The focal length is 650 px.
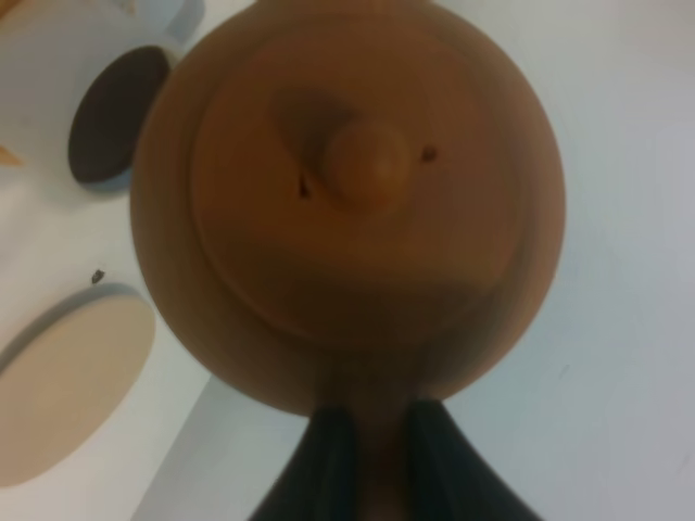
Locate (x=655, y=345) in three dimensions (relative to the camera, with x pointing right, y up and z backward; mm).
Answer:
(208, -54, -443)

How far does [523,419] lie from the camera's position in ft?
1.555

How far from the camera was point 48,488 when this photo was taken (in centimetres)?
36.0

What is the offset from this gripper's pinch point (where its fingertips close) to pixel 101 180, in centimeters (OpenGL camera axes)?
(-7.4, 5.5, -6.8)

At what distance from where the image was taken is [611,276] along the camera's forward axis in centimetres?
44.1

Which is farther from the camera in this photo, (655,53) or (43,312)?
(655,53)

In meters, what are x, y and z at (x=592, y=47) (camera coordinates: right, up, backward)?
(0.154, 0.136, -0.412)

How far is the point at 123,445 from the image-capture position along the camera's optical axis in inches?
16.32

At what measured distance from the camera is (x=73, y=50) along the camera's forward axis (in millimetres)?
167

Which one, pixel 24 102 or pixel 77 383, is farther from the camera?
pixel 77 383

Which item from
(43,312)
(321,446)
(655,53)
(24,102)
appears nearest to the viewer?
(321,446)

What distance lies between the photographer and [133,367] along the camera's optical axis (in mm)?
336

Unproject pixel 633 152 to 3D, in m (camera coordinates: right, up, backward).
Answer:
(0.184, 0.072, -0.421)

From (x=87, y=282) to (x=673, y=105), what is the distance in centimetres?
35.2

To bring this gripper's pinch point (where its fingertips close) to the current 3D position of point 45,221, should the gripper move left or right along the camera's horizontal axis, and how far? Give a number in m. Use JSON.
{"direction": "left", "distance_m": 0.118}

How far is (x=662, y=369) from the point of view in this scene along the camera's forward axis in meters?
0.445

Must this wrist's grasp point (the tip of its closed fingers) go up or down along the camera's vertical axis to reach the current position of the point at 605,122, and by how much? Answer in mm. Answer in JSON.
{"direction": "up", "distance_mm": 122}

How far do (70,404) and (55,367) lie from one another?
3.4cm

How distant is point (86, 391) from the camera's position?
1.020 ft

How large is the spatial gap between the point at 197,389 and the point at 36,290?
23.7 centimetres

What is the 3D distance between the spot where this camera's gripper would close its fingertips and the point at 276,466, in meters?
0.397

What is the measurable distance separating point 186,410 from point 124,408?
10.5cm

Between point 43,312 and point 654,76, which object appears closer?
point 43,312

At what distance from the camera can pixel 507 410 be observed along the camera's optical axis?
47.6cm

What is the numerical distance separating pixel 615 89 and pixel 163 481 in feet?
1.402

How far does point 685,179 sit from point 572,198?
2.65 inches

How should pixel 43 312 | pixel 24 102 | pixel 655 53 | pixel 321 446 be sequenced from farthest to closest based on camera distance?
1. pixel 655 53
2. pixel 43 312
3. pixel 24 102
4. pixel 321 446
